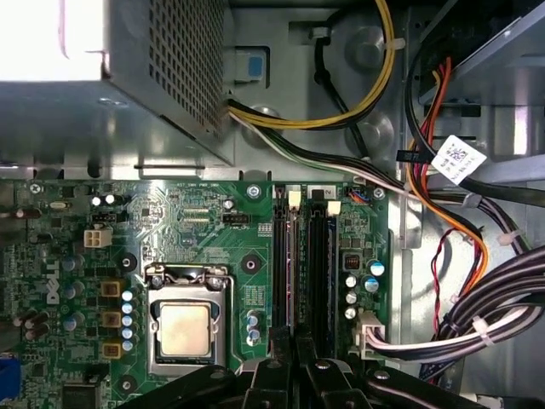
* **front-most of the motherboard @ x=195, y=256, the point at x=478, y=185:** point at x=478, y=185
* **the point at x=452, y=22 depth from viewpoint (meters):** 0.135
* **the point at x=256, y=283 observed depth (meters):** 0.199
* **estimated 3D distance, the point at x=253, y=86 to the motherboard @ x=195, y=256 (meters):** 0.109
* **the point at x=452, y=22 distance from the point at x=256, y=283 (meters):** 0.158
* **the point at x=81, y=293 → the point at x=517, y=149 length (meters):** 0.275
